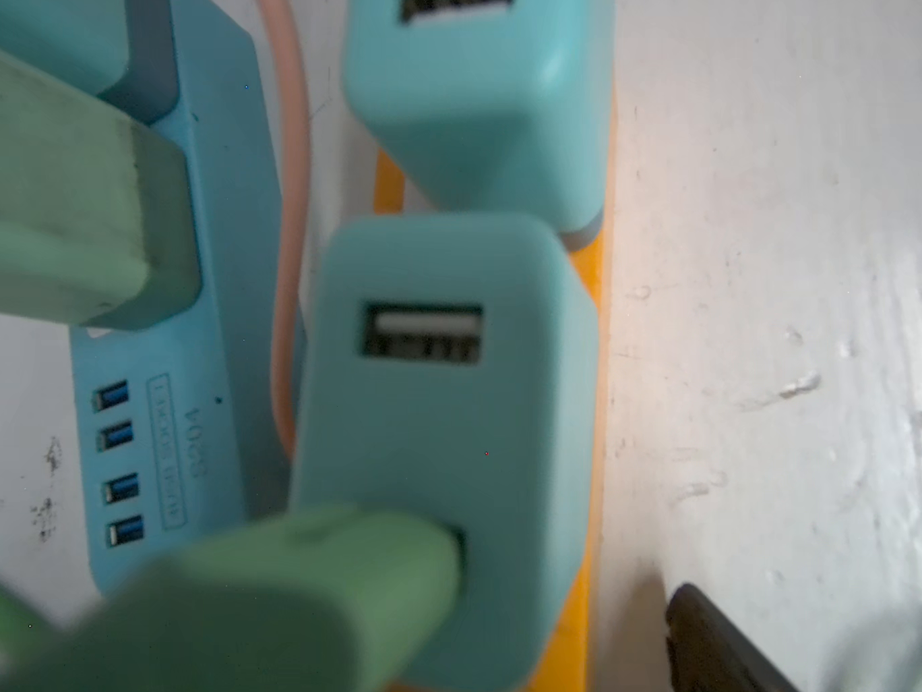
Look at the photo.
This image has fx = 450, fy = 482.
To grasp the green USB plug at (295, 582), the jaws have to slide left.
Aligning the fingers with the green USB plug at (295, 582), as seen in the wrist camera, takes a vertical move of 6 cm up.
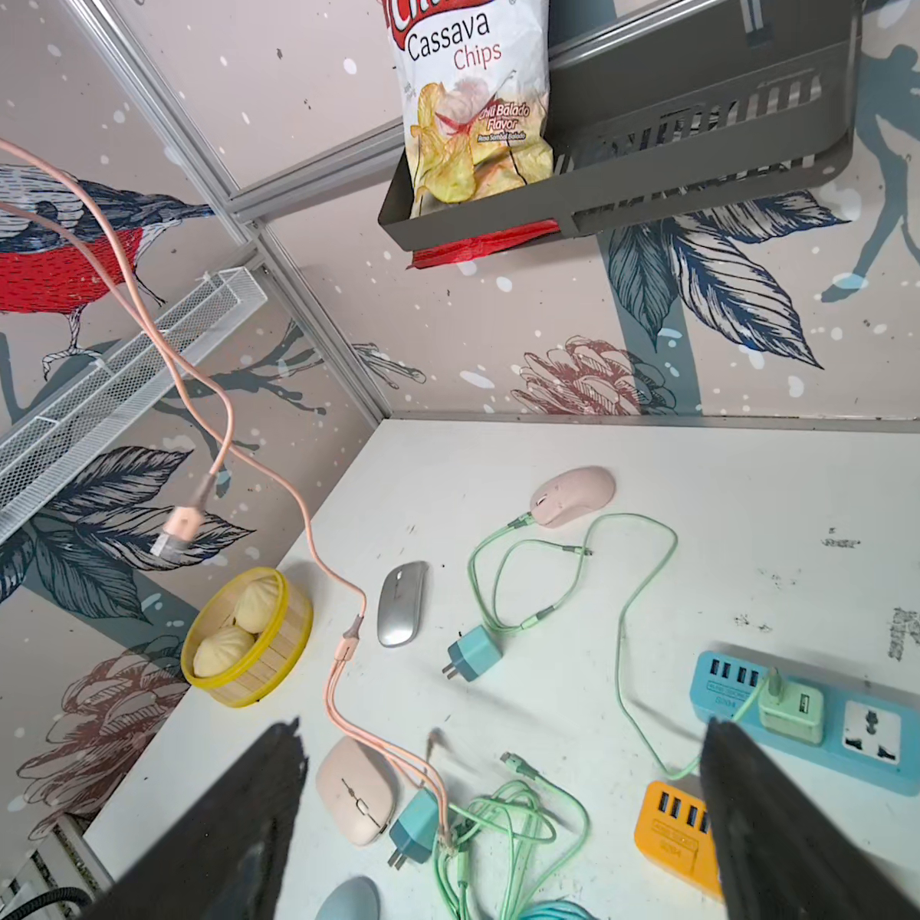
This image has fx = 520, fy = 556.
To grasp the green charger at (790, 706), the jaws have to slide right.
